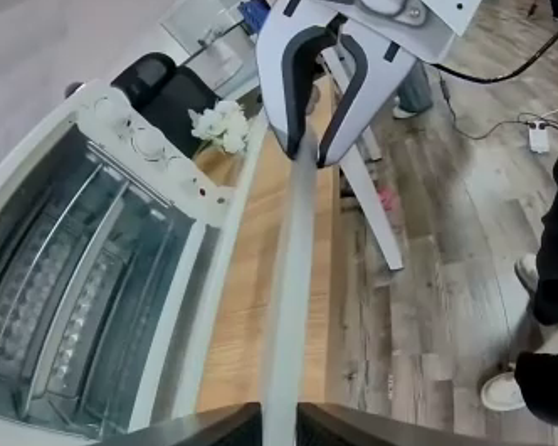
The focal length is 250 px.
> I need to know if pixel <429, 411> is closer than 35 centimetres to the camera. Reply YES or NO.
NO
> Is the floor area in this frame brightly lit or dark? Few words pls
Brightly lit
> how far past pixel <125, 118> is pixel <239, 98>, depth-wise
Looks like 99.5 centimetres.
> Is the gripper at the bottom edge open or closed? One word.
Closed
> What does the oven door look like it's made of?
The oven door looks like it's mostly glass.
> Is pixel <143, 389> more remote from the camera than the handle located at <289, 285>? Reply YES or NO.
YES
